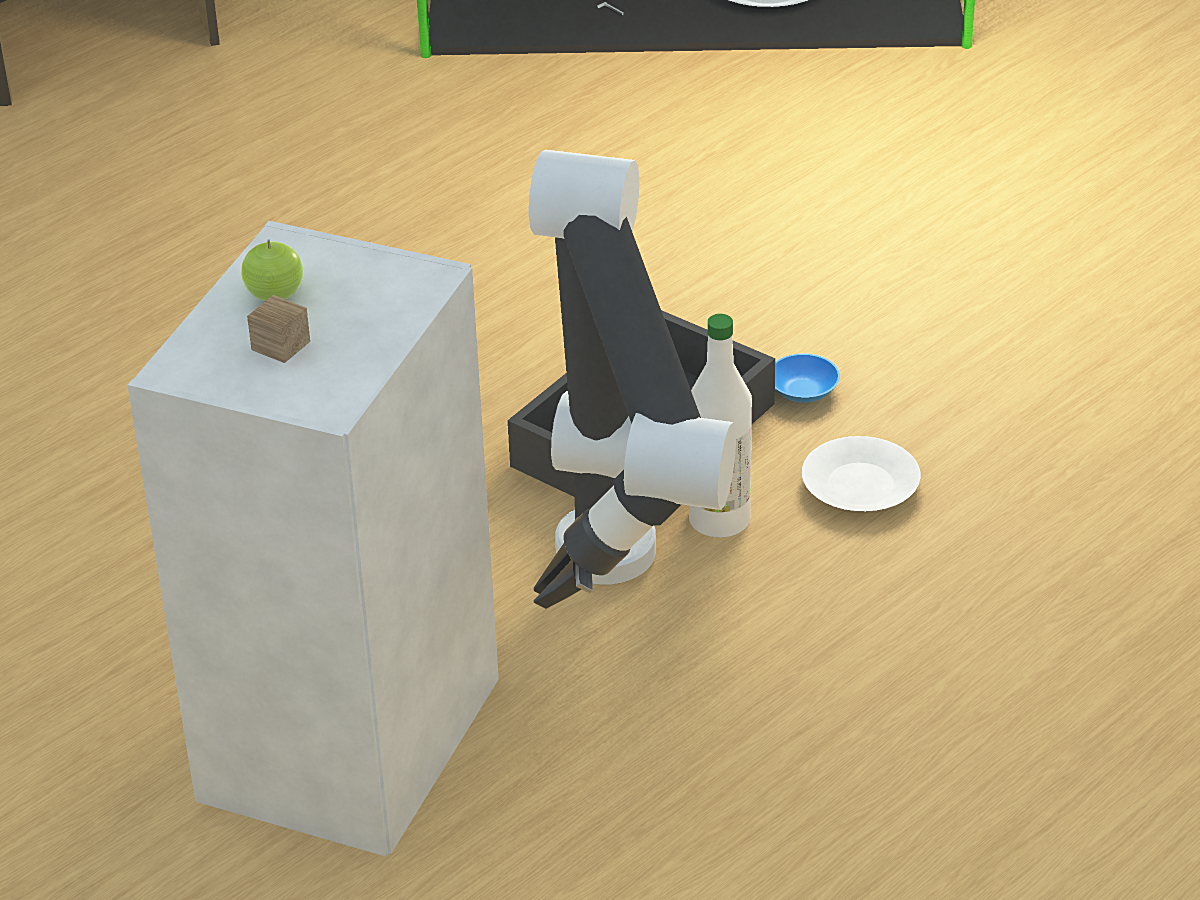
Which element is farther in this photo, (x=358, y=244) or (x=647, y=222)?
(x=647, y=222)

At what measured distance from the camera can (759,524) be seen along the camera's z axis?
3497mm

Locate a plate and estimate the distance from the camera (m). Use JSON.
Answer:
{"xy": [861, 473], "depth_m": 3.562}

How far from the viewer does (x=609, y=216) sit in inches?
119.46

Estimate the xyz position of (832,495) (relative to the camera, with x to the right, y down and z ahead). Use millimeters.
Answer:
(289, 57, 3528)

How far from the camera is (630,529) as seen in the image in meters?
3.024

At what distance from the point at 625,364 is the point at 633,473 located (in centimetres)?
12.0

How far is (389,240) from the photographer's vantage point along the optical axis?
3.995m

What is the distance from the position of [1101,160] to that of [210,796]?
1713mm

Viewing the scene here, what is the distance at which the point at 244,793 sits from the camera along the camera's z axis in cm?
310.9

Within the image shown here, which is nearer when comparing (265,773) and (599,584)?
(265,773)

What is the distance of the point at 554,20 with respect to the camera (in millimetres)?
4430

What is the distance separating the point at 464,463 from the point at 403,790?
0.364m

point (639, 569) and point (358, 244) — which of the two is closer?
point (358, 244)

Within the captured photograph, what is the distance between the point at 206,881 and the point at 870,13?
6.473 feet

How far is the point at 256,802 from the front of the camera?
122.45 inches

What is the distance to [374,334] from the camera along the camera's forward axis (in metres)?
2.840

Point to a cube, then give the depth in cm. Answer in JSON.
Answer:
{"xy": [278, 328], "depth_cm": 278.1}

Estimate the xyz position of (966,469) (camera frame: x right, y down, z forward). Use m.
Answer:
(0.461, 0.025, 3.570)
